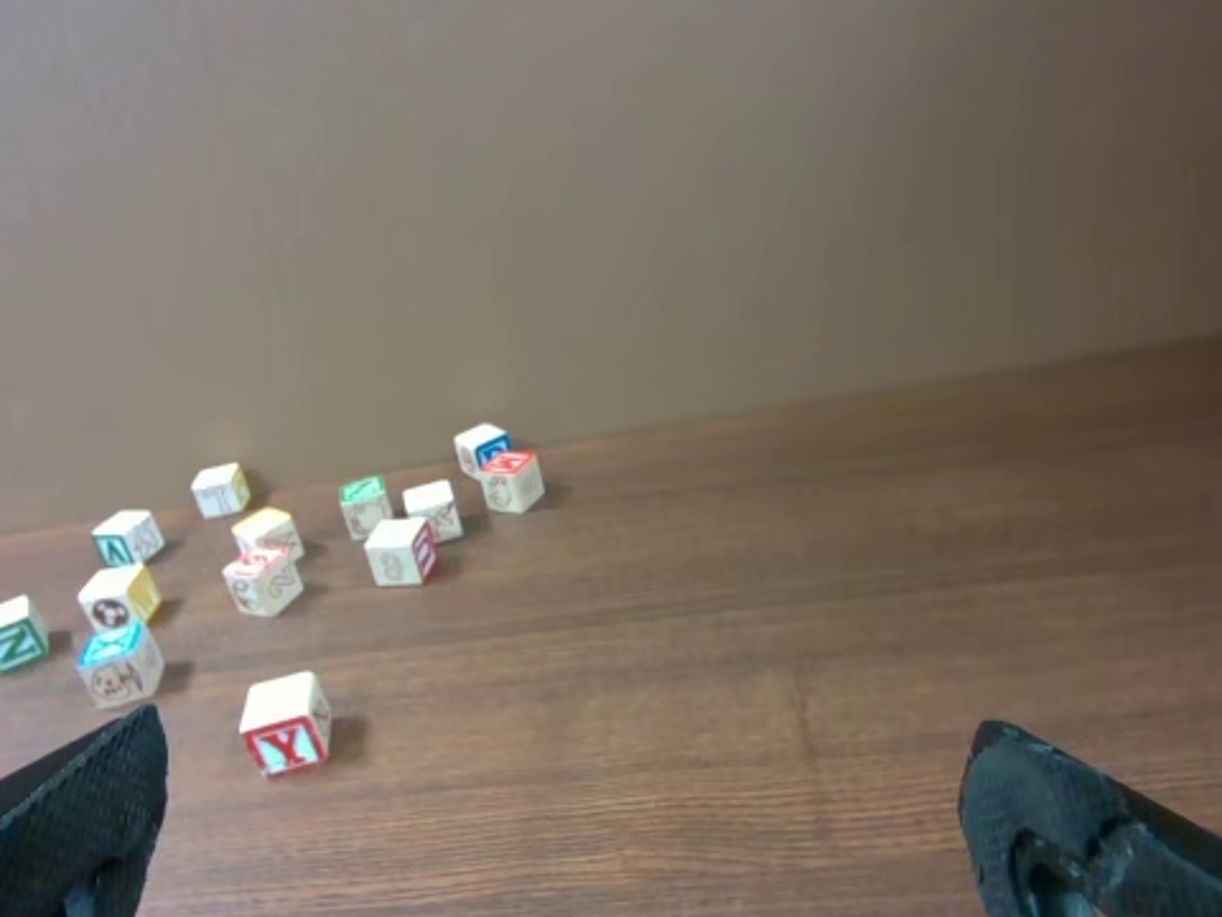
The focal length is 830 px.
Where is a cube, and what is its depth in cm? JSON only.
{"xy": [286, 709], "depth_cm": 36.7}
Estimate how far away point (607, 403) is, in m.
0.633
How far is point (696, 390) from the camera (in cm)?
62.6
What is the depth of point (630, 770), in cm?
33.6
